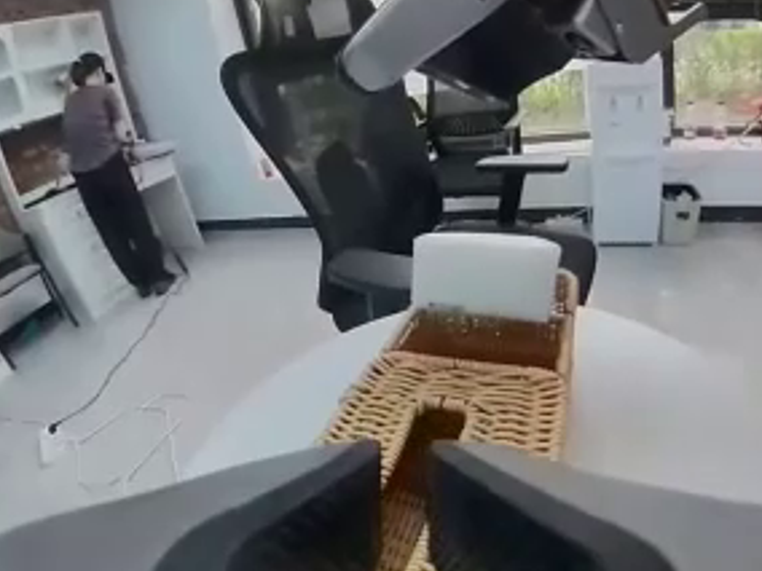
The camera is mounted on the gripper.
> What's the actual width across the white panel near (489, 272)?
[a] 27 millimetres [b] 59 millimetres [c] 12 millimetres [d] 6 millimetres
[b]
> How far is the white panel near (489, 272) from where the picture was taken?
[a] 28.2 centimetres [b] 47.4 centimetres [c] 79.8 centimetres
[a]
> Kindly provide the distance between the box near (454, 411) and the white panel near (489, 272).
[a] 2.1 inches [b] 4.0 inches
[b]
